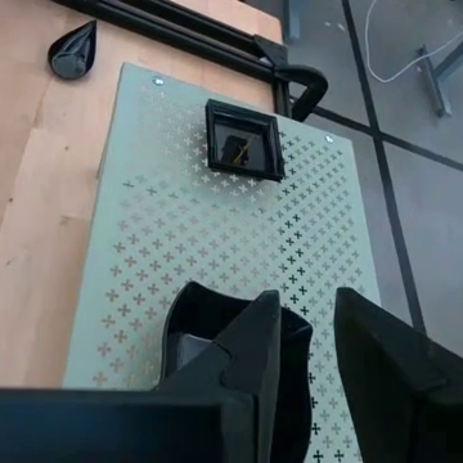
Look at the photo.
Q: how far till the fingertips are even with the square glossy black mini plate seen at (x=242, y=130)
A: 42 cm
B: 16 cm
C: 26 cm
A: C
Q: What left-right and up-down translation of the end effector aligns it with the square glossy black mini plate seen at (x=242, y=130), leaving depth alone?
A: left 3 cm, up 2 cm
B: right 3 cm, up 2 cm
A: A
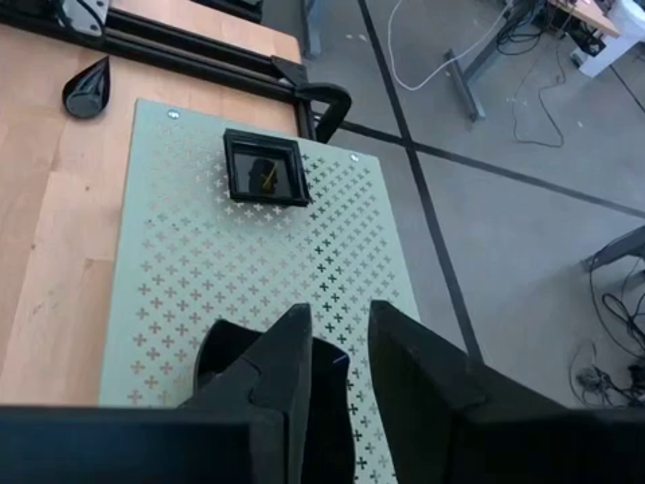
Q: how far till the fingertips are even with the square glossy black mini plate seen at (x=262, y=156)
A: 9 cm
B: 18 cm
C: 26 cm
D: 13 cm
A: C
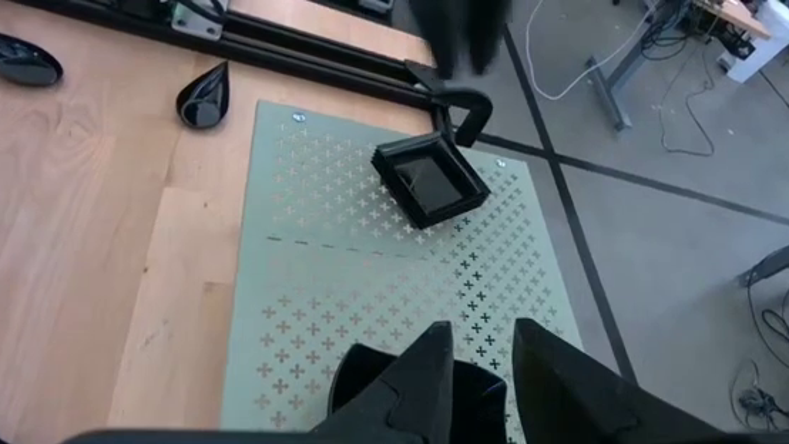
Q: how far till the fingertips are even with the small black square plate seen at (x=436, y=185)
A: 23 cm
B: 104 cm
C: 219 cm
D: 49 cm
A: A
